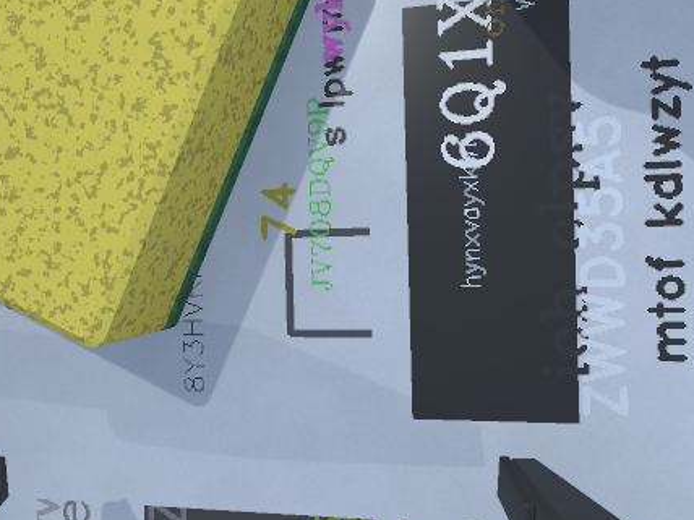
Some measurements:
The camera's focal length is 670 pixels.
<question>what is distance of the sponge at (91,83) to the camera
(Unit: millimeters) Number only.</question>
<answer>129</answer>
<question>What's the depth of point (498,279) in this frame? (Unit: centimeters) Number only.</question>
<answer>15.0</answer>
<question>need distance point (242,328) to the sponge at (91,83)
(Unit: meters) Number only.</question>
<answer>0.065</answer>
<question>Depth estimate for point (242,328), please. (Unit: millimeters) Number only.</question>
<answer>162</answer>
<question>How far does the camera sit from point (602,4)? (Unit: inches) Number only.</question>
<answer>5.7</answer>
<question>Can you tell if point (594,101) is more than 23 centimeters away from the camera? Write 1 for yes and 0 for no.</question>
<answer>0</answer>
